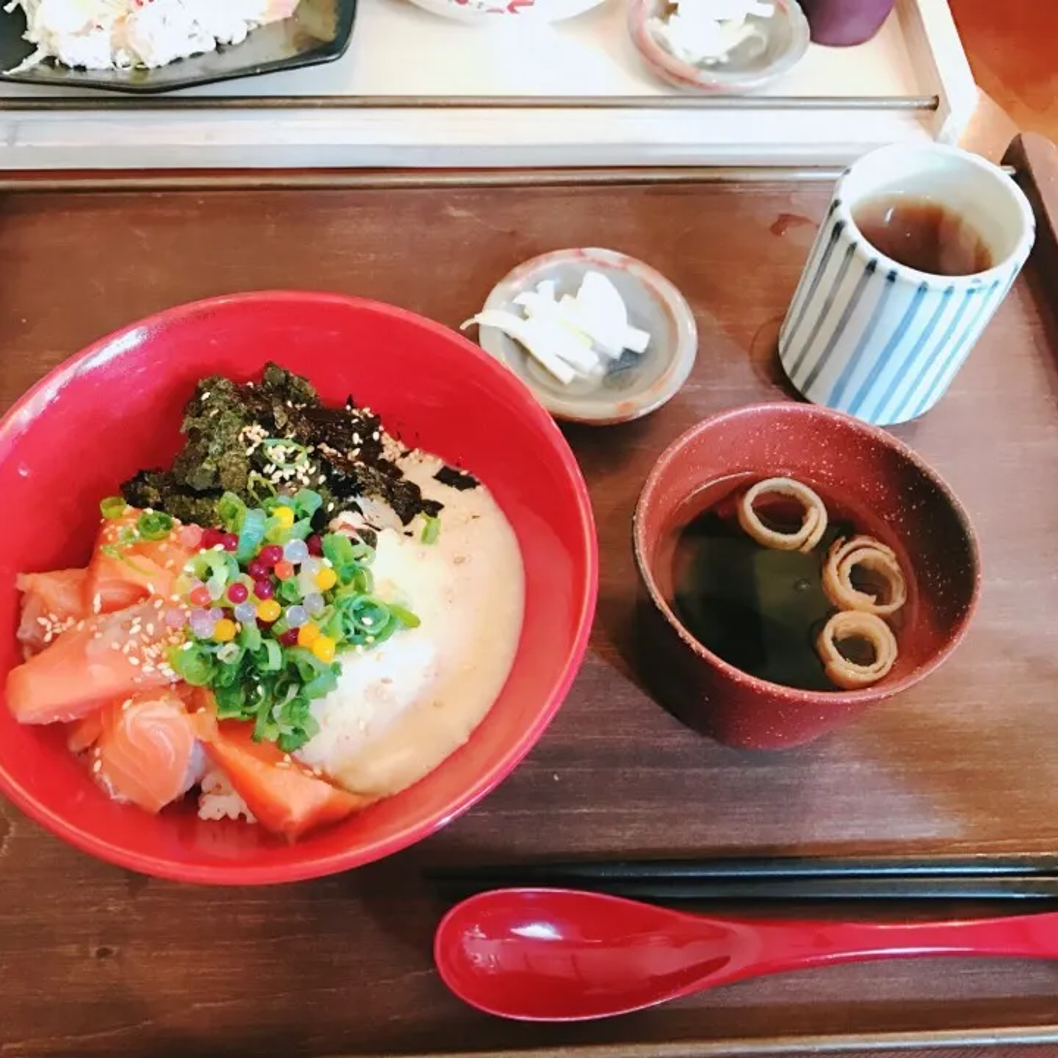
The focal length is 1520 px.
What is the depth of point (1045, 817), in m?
0.411
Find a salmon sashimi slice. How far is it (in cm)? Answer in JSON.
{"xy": [94, 664], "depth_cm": 37.7}
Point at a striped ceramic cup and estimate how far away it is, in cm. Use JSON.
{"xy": [894, 303], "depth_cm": 42.7}
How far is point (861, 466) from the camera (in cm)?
41.8
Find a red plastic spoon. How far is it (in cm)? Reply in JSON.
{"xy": [711, 954], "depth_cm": 37.9}
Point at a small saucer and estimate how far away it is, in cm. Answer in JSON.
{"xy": [632, 368], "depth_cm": 47.2}
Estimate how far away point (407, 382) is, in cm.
43.2
